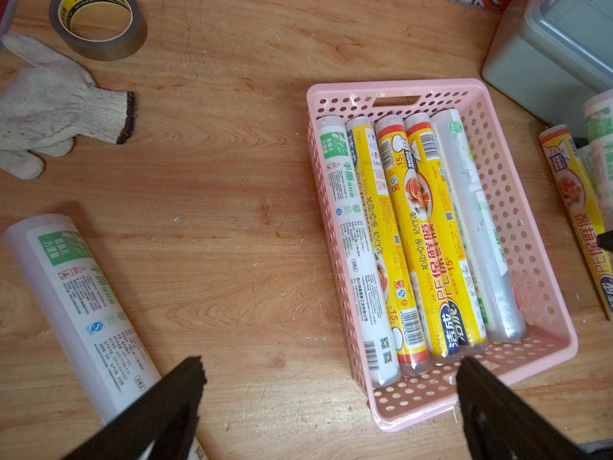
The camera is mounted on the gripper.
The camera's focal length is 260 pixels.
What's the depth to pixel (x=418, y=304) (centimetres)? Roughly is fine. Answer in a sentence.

From the lens, pixel (x=418, y=304) is about 31 centimetres away.

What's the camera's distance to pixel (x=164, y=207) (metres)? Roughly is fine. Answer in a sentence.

The camera is separated from pixel (x=164, y=207) by 0.32 metres.

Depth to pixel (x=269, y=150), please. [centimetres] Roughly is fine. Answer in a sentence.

The distance between the lens and pixel (x=269, y=150) is 36 centimetres.

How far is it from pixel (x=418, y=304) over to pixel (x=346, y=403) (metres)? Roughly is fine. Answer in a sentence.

Measured point to point, pixel (x=418, y=304) and pixel (x=346, y=403) are 0.14 metres apart.

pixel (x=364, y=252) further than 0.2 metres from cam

yes

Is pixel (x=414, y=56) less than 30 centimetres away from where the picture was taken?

no

